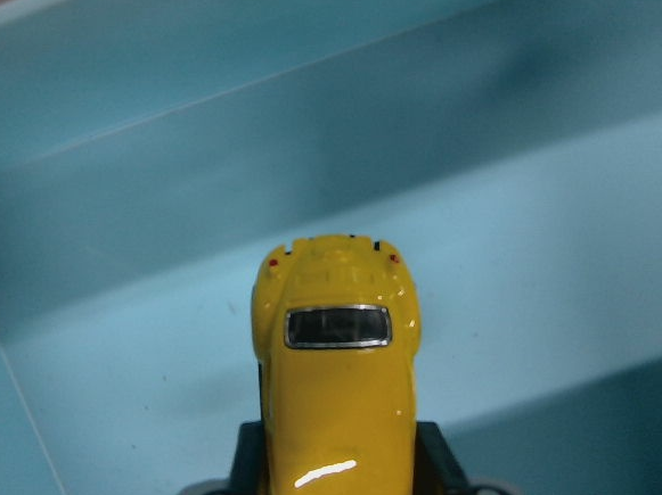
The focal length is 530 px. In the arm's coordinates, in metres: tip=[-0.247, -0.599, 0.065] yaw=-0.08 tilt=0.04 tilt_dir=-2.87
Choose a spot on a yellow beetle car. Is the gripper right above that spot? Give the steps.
Yellow beetle car: at (336, 324)
Spot straight below the gripper: (339, 456)
Error right in the picture ≈ -0.002 m
Error up in the picture ≈ 0.045 m
Picture right, in the arm's axes = (cos(yaw), sin(yaw)) = (cos(-0.08), sin(-0.08)) = (0.997, -0.080)
Picture up, in the arm's axes = (-sin(yaw), cos(yaw)) = (0.080, 0.997)
Move = error right · picture right + error up · picture up = -0.002 · (0.997, -0.080) + 0.045 · (0.080, 0.997) = (0.002, 0.045) m
Goal = tip + move = (-0.247, -0.599) + (0.002, 0.045) = (-0.245, -0.554) m
Distance to move = √(0.002² + 0.045²) = 0.045 m
Lined up (within 0.02 m)? 0.045 ≥ 0.02, so no
